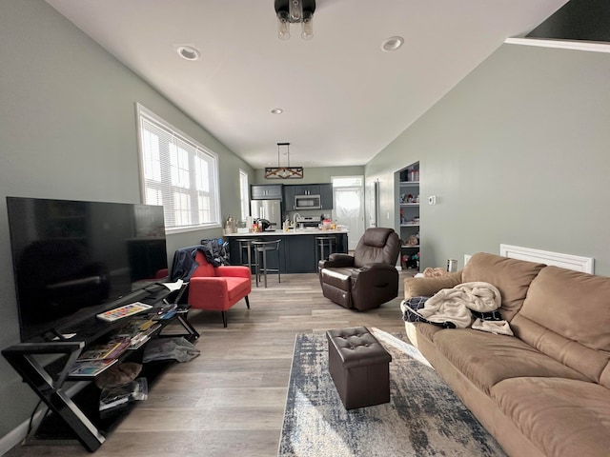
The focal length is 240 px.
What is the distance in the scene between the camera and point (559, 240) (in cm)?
185

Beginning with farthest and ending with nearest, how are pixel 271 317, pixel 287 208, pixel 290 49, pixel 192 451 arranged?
pixel 287 208, pixel 271 317, pixel 290 49, pixel 192 451

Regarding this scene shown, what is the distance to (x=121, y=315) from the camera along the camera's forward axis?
1750 millimetres

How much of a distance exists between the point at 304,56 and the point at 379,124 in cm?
230

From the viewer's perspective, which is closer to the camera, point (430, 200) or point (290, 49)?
point (290, 49)

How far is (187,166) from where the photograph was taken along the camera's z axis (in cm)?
366

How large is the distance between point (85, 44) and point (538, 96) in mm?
3632

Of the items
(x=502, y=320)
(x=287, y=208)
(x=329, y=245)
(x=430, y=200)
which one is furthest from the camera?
(x=287, y=208)

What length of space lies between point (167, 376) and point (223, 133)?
151 inches

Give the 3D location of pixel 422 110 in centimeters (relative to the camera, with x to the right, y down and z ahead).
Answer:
(177, -177, 366)

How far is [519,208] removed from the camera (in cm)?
217

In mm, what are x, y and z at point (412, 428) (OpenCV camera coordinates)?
(624, 1167, 1419)

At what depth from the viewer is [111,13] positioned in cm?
176

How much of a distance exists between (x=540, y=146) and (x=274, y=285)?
397cm

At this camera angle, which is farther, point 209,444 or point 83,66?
point 83,66

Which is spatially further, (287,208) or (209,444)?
(287,208)

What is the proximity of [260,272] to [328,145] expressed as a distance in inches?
126

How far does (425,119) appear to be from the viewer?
373 centimetres

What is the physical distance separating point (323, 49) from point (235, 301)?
2810mm

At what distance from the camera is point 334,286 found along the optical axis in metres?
3.36

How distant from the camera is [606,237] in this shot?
1.56 meters

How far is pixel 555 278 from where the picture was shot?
1569mm

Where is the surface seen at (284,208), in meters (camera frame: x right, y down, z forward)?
(-0.65, -0.65, 7.71)
